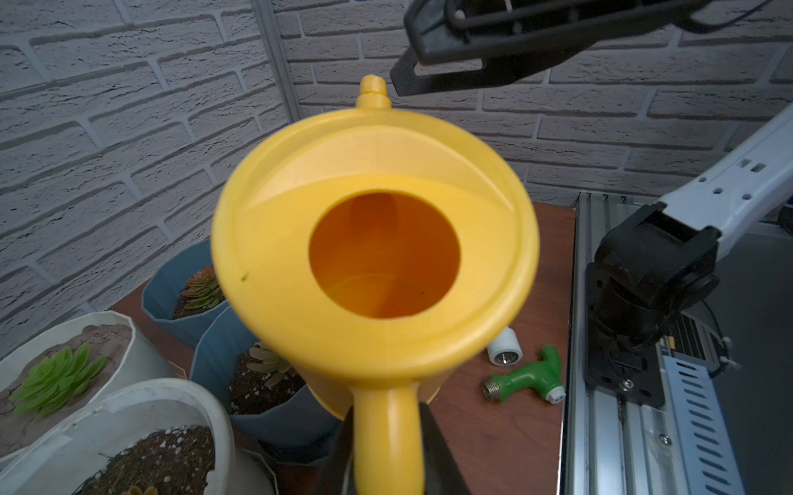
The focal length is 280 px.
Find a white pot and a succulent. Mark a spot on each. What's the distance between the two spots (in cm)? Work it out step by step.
White pot: at (163, 403), depth ≈ 22.1 cm
Succulent: at (271, 363), depth ≈ 27.7 cm
Gap in the image plane ≈ 6.2 cm
Depth gap = 27.7 - 22.1 = 5.6 cm
Distance = √(gap in the image plane² + depth gap²) = √(6.2² + 5.6²) = 8.4 cm
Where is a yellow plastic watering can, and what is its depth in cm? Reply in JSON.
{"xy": [389, 184], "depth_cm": 8.6}
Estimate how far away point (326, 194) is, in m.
0.084
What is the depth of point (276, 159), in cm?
8.5
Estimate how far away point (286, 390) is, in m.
0.267
